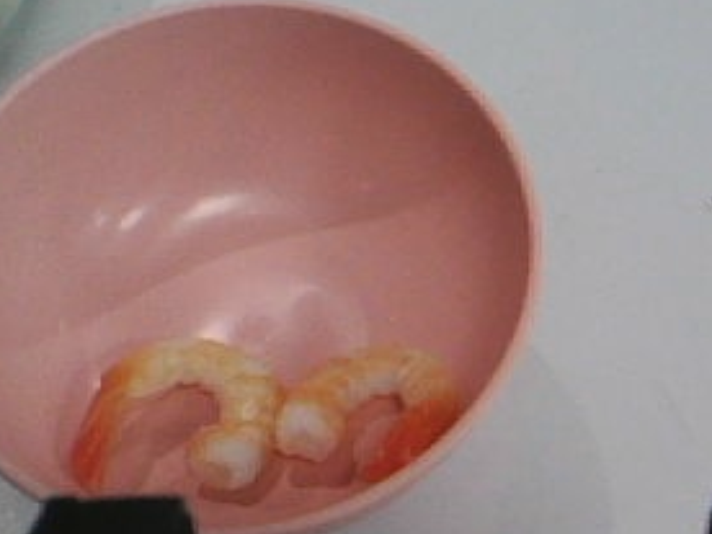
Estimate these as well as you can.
**Question:** camera to the pink bowl at (481, 174) distance pls
Give it in mm.
**Answer:** about 296 mm

**Question:** Please tell me the depth of the surface at (457, 259) as seen from the camera. Give it in mm.
**Answer:** about 306 mm

**Question:** What's the range from the camera to the surface at (223, 494)? Give it in mm.
**Answer:** about 295 mm

**Question:** I need to know if the surface at (70, 117) is closer than 130 mm to the camera. Yes or no?
**Answer:** no

**Question:** How far back from the lens is the surface at (457, 465)? Give it in mm.
**Answer:** about 307 mm

**Question:** Depth to the surface at (377, 530), please. Give it in mm.
**Answer:** about 301 mm

